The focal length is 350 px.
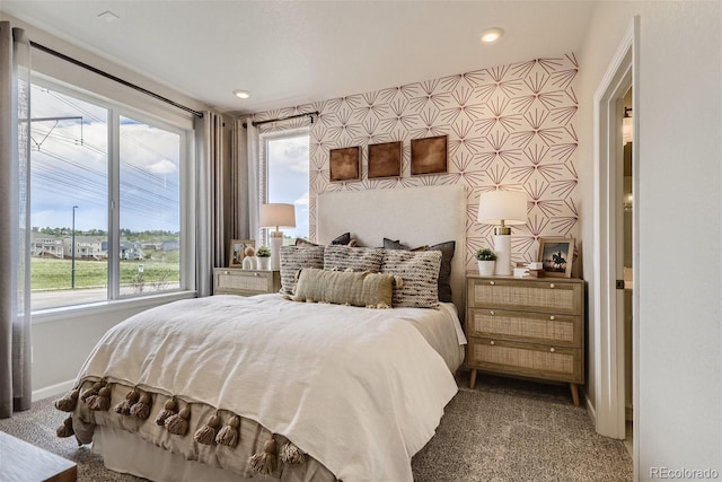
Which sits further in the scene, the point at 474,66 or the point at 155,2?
the point at 474,66

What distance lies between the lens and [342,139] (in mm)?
3779

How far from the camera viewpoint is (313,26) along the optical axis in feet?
8.37

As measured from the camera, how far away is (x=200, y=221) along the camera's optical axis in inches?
153

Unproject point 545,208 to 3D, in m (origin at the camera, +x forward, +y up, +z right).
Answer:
(2.99, 0.28, 1.56)

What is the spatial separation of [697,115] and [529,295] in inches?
70.0

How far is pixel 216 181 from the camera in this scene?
3.96 metres

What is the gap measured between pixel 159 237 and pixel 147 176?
625 millimetres

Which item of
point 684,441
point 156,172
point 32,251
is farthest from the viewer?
point 156,172

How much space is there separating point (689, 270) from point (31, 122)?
3833mm

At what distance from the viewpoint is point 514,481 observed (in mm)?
1638

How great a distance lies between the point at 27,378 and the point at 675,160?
3.67 m

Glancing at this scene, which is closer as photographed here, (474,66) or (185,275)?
(474,66)

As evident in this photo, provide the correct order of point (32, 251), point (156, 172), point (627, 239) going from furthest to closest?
1. point (156, 172)
2. point (32, 251)
3. point (627, 239)

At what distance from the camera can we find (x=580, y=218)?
109 inches

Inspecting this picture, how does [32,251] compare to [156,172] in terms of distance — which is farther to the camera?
[156,172]

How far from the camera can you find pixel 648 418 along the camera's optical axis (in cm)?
128

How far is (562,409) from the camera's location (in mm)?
2393

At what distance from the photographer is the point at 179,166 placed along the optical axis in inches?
153

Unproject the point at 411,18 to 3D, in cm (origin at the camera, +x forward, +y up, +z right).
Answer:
(244, 153, 35)

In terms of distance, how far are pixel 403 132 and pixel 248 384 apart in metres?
2.81

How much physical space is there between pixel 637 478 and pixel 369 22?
114 inches

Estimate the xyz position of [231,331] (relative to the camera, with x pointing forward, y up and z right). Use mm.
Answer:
(1671, -425, -609)
